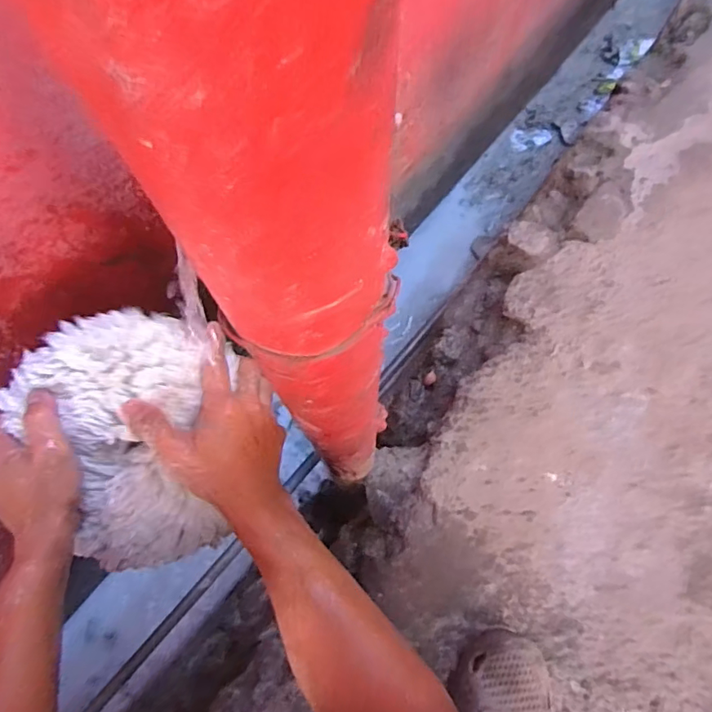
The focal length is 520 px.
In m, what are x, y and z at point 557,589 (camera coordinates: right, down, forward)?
(0.259, 0.300, 0.673)

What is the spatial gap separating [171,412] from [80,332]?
10.3cm

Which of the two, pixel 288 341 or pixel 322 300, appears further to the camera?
pixel 288 341

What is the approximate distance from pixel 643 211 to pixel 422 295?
533mm

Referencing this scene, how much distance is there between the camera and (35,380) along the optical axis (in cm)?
42.7

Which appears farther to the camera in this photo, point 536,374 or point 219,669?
point 219,669

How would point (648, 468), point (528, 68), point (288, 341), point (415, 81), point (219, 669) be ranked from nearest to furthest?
point (288, 341) < point (648, 468) < point (415, 81) < point (219, 669) < point (528, 68)

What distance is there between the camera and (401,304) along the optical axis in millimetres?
1269

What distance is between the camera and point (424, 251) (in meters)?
1.32

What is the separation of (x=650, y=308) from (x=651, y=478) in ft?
0.86

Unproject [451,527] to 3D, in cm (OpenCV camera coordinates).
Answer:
(12.7, 22.9, 69.7)

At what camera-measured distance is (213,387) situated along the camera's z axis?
0.43 meters

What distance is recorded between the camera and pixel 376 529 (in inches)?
28.81

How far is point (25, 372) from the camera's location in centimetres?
42.8

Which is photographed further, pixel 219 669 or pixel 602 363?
pixel 219 669

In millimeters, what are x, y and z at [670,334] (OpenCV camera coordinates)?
(474, -33, 779)

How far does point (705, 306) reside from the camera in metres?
0.80

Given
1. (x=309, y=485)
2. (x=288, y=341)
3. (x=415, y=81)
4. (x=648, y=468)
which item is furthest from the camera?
(x=309, y=485)

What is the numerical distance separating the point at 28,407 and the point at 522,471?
58.9cm

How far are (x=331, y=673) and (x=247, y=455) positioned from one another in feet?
0.56

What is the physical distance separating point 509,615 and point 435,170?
36.46 inches

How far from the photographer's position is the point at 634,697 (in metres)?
0.64

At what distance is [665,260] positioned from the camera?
828 millimetres
